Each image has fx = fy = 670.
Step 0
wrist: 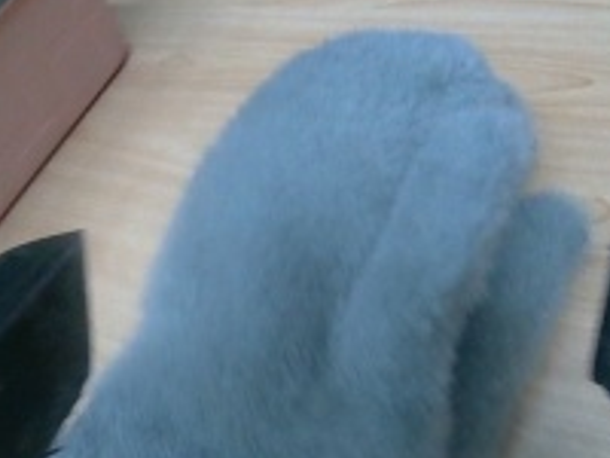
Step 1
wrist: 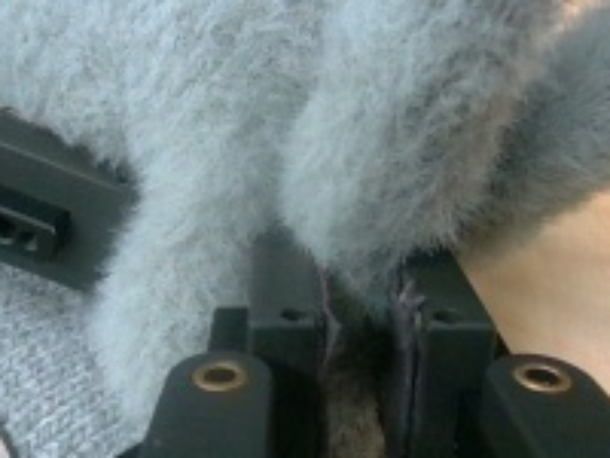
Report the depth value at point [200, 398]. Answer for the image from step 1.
6.5 cm.
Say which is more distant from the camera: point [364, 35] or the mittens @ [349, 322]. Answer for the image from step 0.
Point [364, 35].
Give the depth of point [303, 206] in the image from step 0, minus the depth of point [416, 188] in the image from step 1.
8.9 cm.
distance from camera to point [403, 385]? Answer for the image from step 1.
8.2 cm.
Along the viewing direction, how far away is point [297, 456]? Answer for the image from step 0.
14.1 cm.
